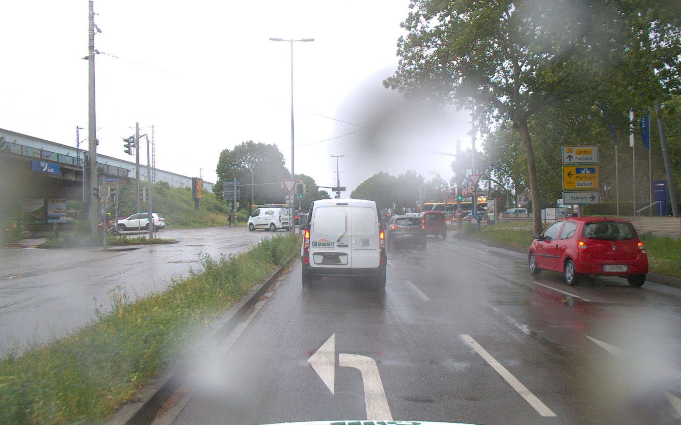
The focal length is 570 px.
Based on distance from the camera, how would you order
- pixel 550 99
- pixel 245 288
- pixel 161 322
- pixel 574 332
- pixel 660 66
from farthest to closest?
1. pixel 550 99
2. pixel 660 66
3. pixel 245 288
4. pixel 574 332
5. pixel 161 322

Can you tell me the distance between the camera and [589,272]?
39.3ft

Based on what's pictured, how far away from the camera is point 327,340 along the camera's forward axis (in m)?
10.9

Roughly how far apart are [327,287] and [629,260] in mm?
6303

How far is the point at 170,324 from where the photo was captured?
510 cm

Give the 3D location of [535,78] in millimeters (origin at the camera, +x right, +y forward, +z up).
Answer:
(7863, 23810, 5184)

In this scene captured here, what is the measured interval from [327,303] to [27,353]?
6.17 m

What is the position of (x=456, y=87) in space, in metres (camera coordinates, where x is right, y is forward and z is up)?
(5.91, 30.61, 6.19)

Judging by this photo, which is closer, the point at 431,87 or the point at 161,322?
the point at 161,322

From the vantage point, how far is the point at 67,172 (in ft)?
191

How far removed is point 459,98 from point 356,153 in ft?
76.9

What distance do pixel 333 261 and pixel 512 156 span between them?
1496 centimetres

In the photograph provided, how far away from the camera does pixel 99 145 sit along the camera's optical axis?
106ft

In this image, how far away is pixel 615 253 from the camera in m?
12.0

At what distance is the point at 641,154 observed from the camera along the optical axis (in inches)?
2207

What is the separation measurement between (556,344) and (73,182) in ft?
188

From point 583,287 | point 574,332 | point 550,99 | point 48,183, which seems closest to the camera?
point 574,332

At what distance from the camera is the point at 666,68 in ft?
62.5

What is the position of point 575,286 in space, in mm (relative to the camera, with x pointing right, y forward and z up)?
(4871, 12179, -1574)

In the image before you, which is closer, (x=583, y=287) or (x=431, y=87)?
(x=583, y=287)

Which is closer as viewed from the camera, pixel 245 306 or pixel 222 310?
pixel 222 310

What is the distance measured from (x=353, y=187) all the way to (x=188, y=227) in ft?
204

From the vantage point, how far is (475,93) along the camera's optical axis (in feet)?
101
